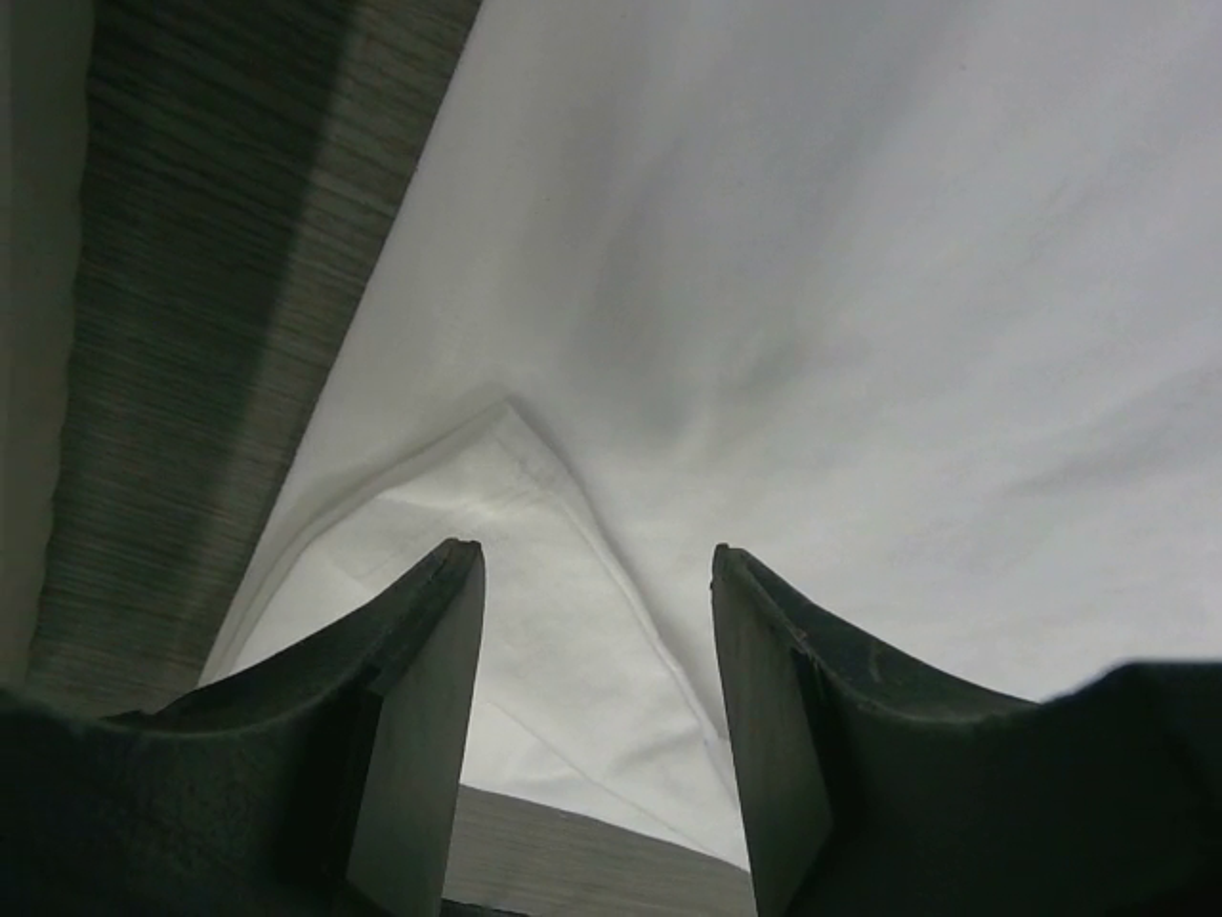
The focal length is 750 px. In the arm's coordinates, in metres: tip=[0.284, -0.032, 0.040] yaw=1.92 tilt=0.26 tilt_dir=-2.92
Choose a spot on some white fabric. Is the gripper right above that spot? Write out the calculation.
White fabric: at (842, 285)
Going straight down, the gripper lands at: (592, 468)
Error right in the picture ≈ 0.049 m
Error up in the picture ≈ 0.045 m
Picture right, in the arm's axes = (cos(yaw), sin(yaw)) = (cos(1.92), sin(1.92)) = (-0.342, 0.940)
Picture up, in the arm's axes = (-sin(yaw), cos(yaw)) = (-0.940, -0.342)
Move = error right × picture right + error up × picture up = 0.049 × (-0.342, 0.940) + 0.045 × (-0.940, -0.342) = (-0.059, 0.031) m
New position = tip + move = (0.284, -0.032) + (-0.059, 0.031) = (0.225, -0.001) m
Distance to move = √((-0.059)² + 0.031²) = 0.067 m
Lined up (within 0.02 m)? 0.067 ≥ 0.02, so no
